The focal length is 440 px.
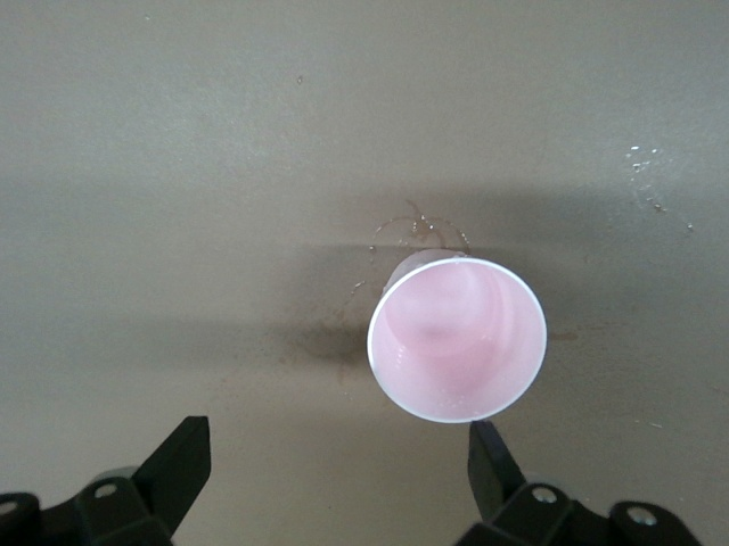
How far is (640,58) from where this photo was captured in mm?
239

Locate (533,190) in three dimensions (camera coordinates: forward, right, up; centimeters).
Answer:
(25.6, 9.6, 5.1)

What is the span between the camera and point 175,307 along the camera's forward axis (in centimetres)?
27.5

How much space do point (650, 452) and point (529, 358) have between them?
0.577 ft

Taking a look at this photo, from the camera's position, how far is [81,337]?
281mm

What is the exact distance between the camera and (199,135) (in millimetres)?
251

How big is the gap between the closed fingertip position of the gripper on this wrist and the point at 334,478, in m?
0.159

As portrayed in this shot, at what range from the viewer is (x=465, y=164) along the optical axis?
0.831ft

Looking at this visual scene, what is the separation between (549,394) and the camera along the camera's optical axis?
0.286 m

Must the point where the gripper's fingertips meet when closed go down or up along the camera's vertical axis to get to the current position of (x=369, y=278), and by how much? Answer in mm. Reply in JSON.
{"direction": "up", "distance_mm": 62}

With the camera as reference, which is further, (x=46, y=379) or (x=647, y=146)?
(x=46, y=379)

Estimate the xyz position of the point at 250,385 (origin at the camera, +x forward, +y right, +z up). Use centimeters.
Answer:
(28.7, -7.7, -7.0)

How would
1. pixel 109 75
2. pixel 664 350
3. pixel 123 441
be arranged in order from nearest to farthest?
pixel 109 75
pixel 664 350
pixel 123 441

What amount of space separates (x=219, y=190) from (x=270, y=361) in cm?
11.0

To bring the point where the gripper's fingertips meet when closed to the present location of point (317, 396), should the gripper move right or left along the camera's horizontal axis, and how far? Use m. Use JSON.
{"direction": "left", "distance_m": 0.023}

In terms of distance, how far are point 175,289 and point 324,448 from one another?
0.143 meters

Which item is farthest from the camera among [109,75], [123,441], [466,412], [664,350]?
[123,441]

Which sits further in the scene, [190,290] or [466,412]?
[190,290]

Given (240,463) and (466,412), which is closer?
(466,412)

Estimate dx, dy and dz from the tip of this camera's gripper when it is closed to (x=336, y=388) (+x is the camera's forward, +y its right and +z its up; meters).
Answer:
(0.123, -0.010, -0.010)

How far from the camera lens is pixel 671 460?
11.69 inches

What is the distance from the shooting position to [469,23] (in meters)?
0.236

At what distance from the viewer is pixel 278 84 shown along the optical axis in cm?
24.4

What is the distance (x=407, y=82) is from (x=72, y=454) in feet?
1.074

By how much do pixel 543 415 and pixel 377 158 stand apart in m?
0.198

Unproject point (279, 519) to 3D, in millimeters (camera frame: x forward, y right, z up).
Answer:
(311, -63, -172)

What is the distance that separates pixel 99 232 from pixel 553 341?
0.943 feet
